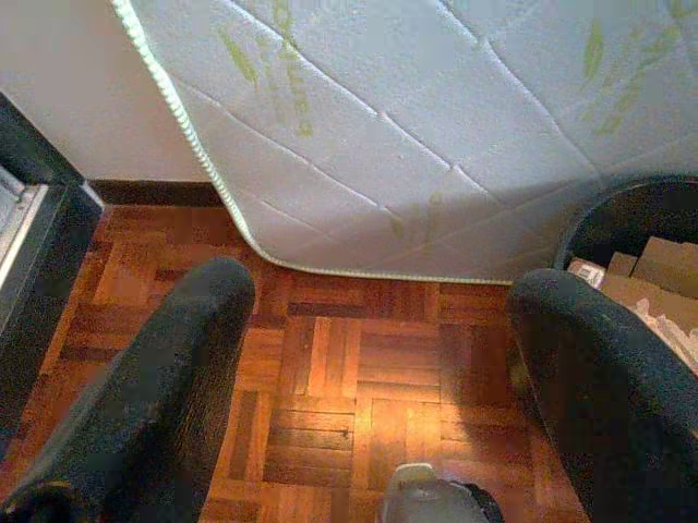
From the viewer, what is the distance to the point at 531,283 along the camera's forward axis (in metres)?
0.09

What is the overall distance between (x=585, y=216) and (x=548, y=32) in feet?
0.67

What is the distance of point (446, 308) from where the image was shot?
70.4cm

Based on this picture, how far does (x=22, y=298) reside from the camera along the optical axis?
2.258 ft

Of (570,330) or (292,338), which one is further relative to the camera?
(292,338)

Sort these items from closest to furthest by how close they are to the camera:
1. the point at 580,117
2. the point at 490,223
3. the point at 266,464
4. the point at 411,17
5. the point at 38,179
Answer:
the point at 411,17
the point at 580,117
the point at 490,223
the point at 266,464
the point at 38,179

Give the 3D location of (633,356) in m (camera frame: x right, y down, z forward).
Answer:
(0.041, 0.014, 0.064)

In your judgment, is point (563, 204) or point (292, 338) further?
point (292, 338)

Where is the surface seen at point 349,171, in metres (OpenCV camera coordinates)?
(-0.003, -0.094, 0.477)

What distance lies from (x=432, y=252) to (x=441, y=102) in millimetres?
283

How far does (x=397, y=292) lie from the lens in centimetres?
72.1

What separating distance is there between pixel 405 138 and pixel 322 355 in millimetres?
386

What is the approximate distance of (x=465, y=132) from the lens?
1.361ft

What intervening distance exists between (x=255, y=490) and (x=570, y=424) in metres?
0.64

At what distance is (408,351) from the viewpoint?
0.68 m

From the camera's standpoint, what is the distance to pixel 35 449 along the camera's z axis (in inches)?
26.16

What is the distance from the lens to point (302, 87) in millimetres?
379

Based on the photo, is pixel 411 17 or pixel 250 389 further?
pixel 250 389

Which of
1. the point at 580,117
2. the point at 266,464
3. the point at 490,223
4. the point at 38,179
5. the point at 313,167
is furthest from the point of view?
the point at 38,179

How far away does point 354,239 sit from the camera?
24.15 inches

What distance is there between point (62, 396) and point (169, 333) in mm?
790

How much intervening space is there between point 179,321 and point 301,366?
2.088 ft

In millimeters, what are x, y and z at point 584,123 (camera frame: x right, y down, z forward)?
(208, -122, 396)
